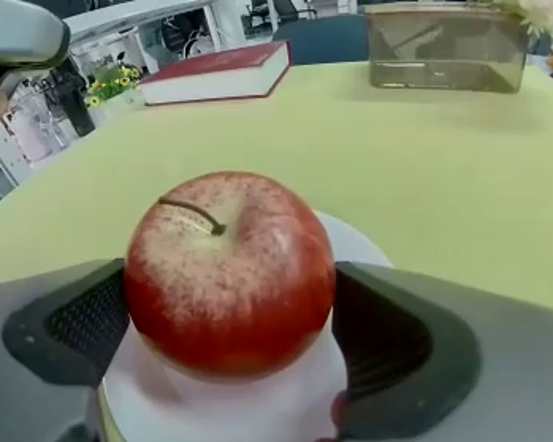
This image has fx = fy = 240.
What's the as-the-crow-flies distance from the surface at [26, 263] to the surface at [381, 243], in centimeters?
30.8 centimeters
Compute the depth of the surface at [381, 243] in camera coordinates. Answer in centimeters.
15.5 centimeters
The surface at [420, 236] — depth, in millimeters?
153 millimeters
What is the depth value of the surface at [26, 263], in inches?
6.5 inches
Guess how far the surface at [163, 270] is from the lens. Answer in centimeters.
6.8 centimeters
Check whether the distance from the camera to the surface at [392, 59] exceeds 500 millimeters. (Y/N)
N
